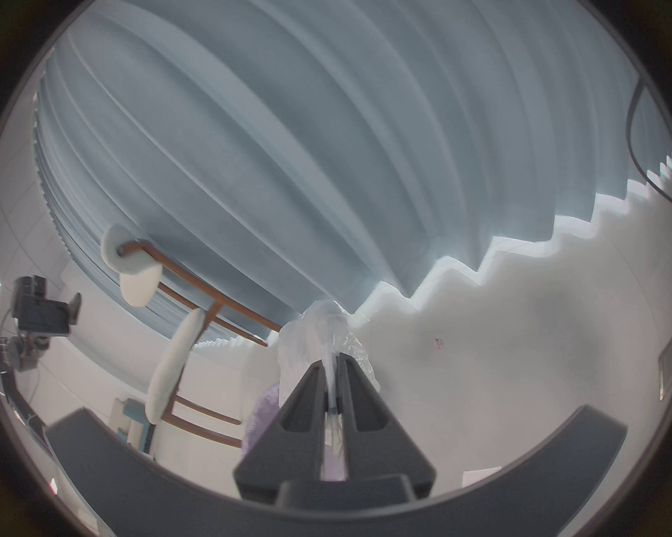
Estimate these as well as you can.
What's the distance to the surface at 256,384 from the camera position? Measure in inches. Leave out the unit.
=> 30.3
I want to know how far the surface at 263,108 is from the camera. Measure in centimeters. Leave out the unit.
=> 19.8
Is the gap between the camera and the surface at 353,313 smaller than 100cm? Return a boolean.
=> true
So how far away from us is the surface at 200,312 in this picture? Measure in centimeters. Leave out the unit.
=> 48.6
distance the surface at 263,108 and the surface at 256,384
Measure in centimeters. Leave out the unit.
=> 103.5
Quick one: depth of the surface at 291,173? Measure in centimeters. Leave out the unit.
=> 37.2
